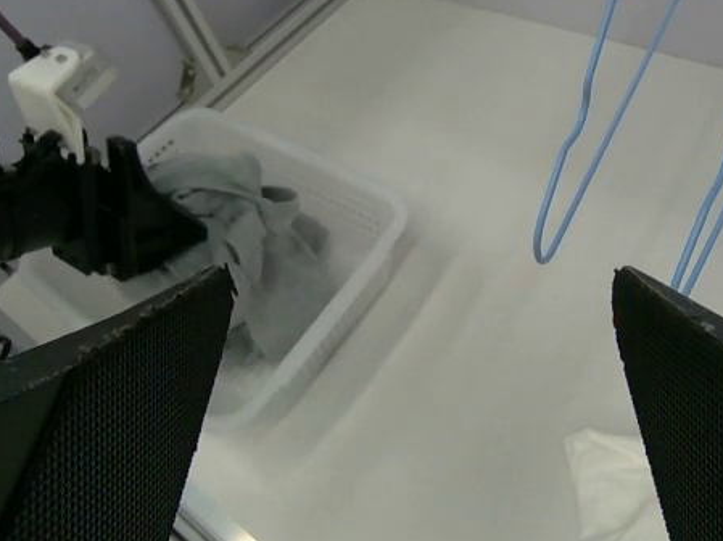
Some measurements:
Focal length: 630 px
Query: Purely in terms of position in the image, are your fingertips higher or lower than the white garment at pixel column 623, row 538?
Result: higher
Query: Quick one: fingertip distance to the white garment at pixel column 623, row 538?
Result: 40.1cm
